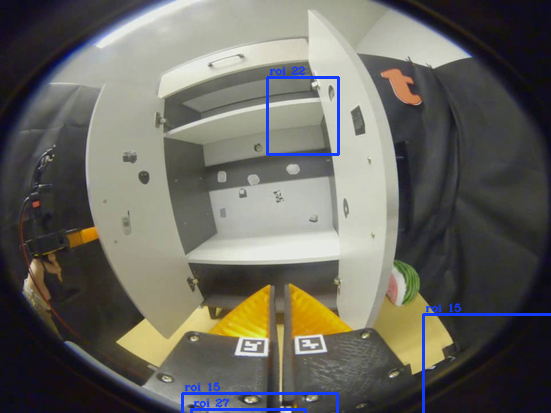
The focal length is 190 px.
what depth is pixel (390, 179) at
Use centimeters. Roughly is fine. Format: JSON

{"value_cm": 15}

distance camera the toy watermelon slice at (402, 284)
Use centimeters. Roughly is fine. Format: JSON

{"value_cm": 49}

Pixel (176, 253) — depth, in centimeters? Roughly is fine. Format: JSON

{"value_cm": 45}

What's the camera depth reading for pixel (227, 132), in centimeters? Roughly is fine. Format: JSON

{"value_cm": 52}

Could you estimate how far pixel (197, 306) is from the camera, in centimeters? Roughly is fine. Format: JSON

{"value_cm": 49}

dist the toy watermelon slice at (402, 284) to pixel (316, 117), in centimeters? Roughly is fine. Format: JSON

{"value_cm": 70}

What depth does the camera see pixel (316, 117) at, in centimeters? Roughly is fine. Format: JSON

{"value_cm": 46}

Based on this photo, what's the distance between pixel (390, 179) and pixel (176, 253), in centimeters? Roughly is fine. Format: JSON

{"value_cm": 52}

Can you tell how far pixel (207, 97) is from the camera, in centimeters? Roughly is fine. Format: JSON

{"value_cm": 46}

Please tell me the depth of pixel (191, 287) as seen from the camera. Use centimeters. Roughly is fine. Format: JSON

{"value_cm": 49}

